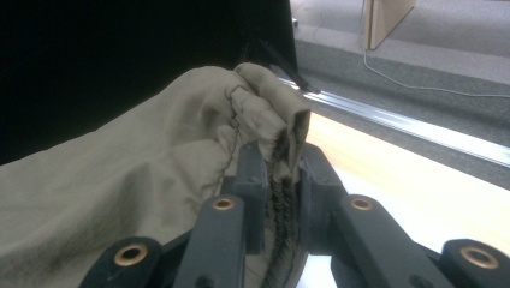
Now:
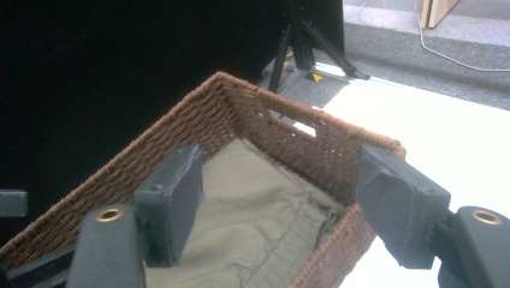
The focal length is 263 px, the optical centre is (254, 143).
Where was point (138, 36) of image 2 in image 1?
[101, 51]
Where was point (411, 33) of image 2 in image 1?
[357, 53]
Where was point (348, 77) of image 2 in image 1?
[302, 91]
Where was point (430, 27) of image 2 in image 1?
[371, 48]
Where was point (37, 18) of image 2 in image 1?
out of view
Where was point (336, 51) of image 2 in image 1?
[290, 67]
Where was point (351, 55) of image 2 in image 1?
[305, 71]
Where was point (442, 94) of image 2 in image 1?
[379, 107]
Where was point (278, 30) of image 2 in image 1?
[238, 47]
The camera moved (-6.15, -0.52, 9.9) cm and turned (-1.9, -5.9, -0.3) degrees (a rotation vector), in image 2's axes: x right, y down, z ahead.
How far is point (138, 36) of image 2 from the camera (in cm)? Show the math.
Same point in image 1: (101, 51)
Lens distortion: small
Without the rotation = (101, 51) rotated by (1.9, 5.9, 0.3) degrees = (134, 45)
Shift in y = 45 - 36 = 9 px, too small to triangulate
Estimated depth ≈ 91.0 cm
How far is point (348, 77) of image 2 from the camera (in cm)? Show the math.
Same point in image 1: (302, 91)
Lens distortion: small
Without the rotation = (302, 91) rotated by (1.9, 5.9, 0.3) degrees = (331, 81)
Shift in x = 331 - 348 = -17 px
Pixels from centre = 331 - 254 = 77 px
Depth = (focal length · move right - pixels from centre · move ahead) / shift = (263 · (-6.15) - 77 · 9.9) / (-17) = (-1617.45 - 762.3) / (-17) = -2379.75 / (-17) = 140.0 cm
